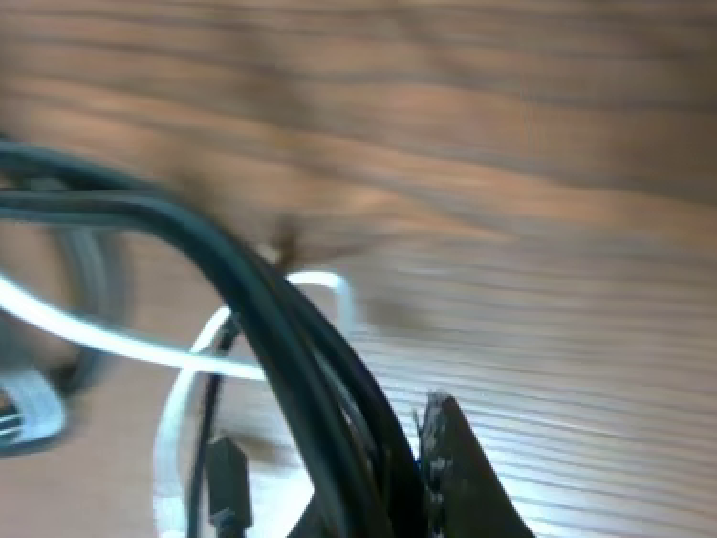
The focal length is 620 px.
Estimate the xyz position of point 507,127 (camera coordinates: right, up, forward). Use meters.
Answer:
(0.051, 0.048, 0.205)

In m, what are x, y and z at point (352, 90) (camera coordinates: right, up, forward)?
(-0.002, 0.065, 0.223)

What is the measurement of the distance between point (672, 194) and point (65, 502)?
258 millimetres

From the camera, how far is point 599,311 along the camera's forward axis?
0.642ft

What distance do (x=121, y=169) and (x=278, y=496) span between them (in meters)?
0.142

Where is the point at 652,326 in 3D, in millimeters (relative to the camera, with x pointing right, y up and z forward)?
(93, -18, 191)

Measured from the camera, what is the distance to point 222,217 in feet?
0.785

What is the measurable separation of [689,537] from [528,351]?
0.239 ft

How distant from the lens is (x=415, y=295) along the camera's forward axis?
0.215 meters

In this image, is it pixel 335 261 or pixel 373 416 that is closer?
pixel 373 416

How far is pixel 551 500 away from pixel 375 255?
99mm

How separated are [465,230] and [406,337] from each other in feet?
0.139

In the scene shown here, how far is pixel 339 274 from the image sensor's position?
8.83 inches

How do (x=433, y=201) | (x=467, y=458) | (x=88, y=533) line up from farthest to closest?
(x=88, y=533), (x=433, y=201), (x=467, y=458)

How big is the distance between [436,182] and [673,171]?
76mm

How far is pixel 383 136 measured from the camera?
0.719 ft

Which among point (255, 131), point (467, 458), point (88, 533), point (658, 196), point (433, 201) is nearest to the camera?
point (467, 458)

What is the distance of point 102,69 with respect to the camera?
0.259 metres

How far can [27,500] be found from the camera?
26.9 cm

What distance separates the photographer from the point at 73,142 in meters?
0.263

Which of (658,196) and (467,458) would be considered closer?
(467,458)

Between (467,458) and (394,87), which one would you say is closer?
(467,458)

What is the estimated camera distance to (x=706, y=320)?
7.31 inches
